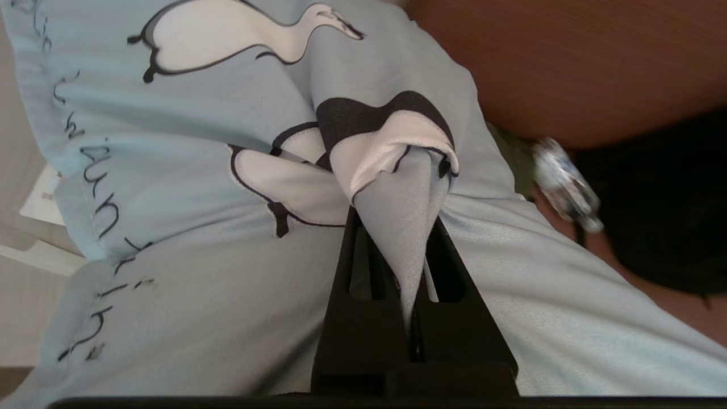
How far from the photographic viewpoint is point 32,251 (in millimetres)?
411

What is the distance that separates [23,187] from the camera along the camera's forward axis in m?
0.426

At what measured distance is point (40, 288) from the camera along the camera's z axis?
1.330 ft

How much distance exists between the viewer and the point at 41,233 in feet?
1.371

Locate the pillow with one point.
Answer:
(188, 170)
